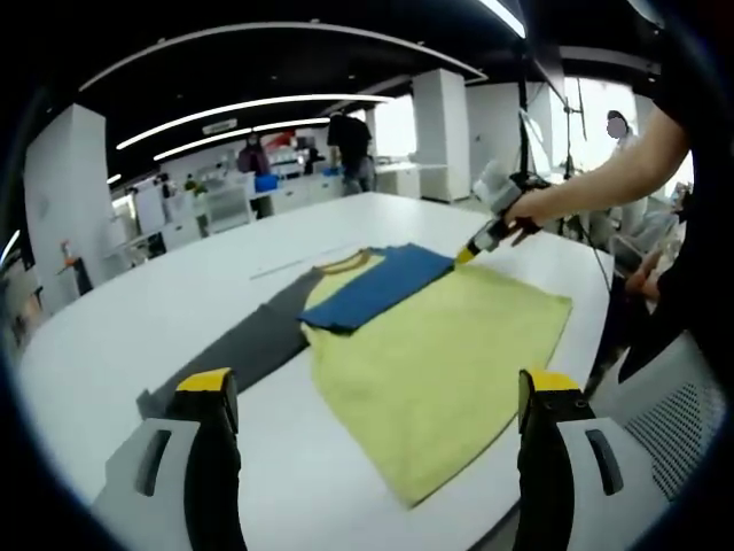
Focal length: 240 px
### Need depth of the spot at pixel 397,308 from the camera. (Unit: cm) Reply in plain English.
Looking through the camera, the spot at pixel 397,308 is about 35.5 cm away.

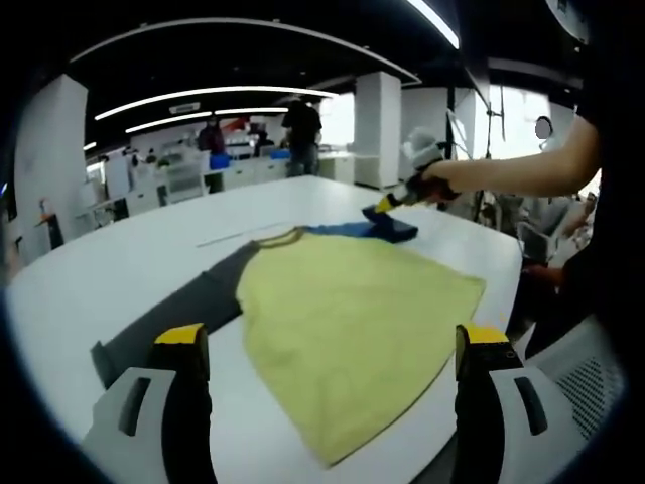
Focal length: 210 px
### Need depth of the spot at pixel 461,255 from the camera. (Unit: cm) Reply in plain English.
Looking through the camera, the spot at pixel 461,255 is about 41.1 cm away.

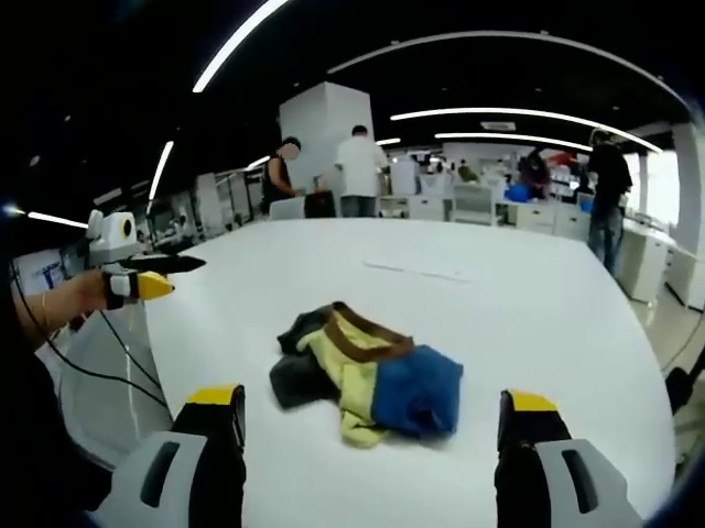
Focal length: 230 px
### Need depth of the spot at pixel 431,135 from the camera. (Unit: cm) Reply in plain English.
Looking through the camera, the spot at pixel 431,135 is about 533.6 cm away.

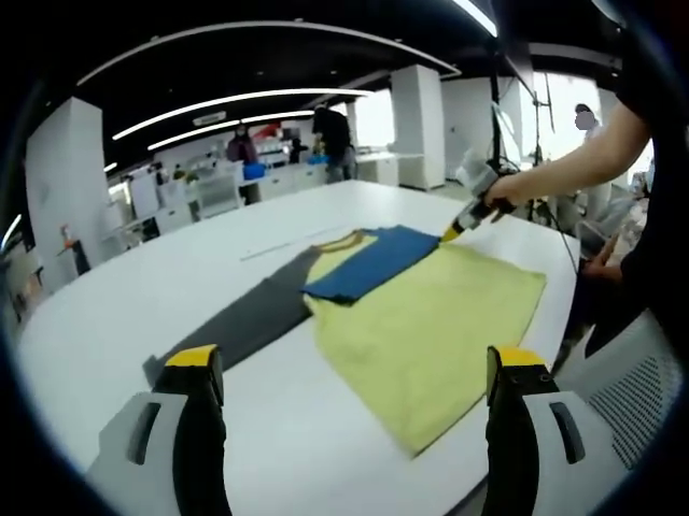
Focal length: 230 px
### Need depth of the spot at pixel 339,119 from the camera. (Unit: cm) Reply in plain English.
Looking through the camera, the spot at pixel 339,119 is about 226.7 cm away.

